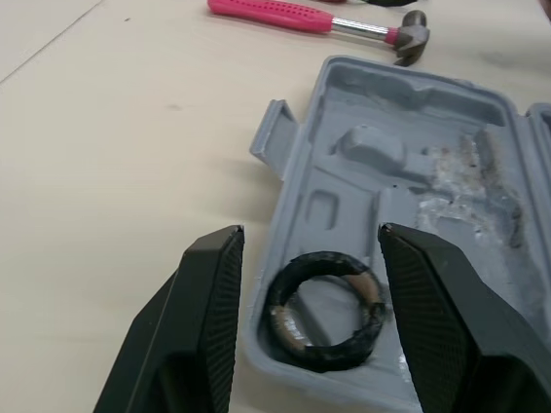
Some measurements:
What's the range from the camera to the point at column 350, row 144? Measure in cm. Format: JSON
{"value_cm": 20}

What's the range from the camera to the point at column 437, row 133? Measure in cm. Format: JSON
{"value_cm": 22}

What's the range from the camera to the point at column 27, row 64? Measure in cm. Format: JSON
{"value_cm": 24}

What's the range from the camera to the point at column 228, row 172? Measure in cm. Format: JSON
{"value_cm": 20}

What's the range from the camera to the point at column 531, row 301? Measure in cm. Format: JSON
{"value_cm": 16}

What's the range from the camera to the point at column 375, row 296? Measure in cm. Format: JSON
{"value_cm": 15}

